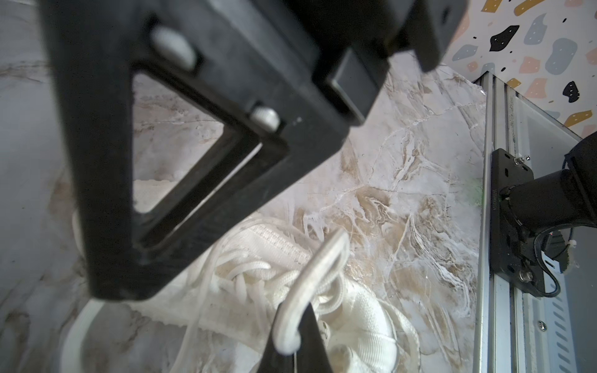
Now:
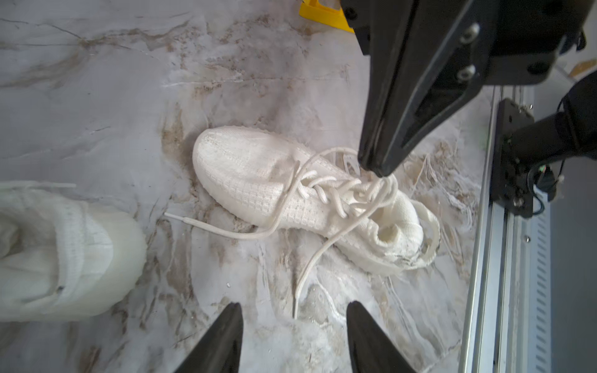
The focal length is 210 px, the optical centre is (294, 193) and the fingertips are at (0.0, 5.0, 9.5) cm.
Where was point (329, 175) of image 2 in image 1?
[263, 257]
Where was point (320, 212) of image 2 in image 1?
[244, 315]
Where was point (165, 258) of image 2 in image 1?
out of view
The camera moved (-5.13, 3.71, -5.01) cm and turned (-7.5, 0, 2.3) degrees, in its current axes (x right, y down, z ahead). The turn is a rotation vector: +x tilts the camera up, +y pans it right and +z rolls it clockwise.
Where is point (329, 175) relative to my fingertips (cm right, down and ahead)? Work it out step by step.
Match in image 1: (263, 257)
Lens distortion: small
Without the rotation = (263, 257) rotated by (7.5, 0, -2.3) degrees = (266, 229)
Disparity in x = 266 - 329 = -63 px
Pixels from centre = 266 - 294 = -28 px
Depth = (focal length * move right - pixels from centre * move ahead) / disparity = (210 * (-5.13) - (-28) * (-5.01)) / (-63) = (-1077.3 - 140.28) / (-63) = -1217.58 / (-63) = 19.3 cm
Right of the camera = (x - centre x) * depth / focal length = (329 - 294) * 19.3 / 210 = 3.2 cm
Down from the camera = (y - centre y) * depth / focal length = (175 - 193) * 19.3 / 210 = -1.7 cm
Offset = (right, down, depth) - fingertips = (3.2, -1.7, 19.3) - (0.0, 5.0, 9.5) = (3.2, -6.7, 9.8) cm
Would the fingertips close on that exact spot? no
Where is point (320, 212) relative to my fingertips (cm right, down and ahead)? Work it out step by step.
Match in image 1: (244, 315)
Lens distortion: small
Without the rotation = (244, 315) rotated by (7.5, 0, -2.3) degrees = (251, 282)
Disparity in y = 282 - 212 = 70 px
Pixels from centre = 282 - 193 = 89 px
Depth = (focal length * move down - pixels from centre * move ahead) / disparity = (210 * 3.71 - 89 * (-5.01)) / 70 = (779.1 - (-445.89)) / 70 = 1224.99 / 70 = 17.5 cm
Right of the camera ≈ 2.1 cm
Down from the camera ≈ 1.4 cm
Offset = (right, down, depth) - fingertips = (2.1, 1.4, 17.5) - (0.0, 5.0, 9.5) = (2.1, -3.6, 8.0) cm
Would the fingertips close on that exact spot? no
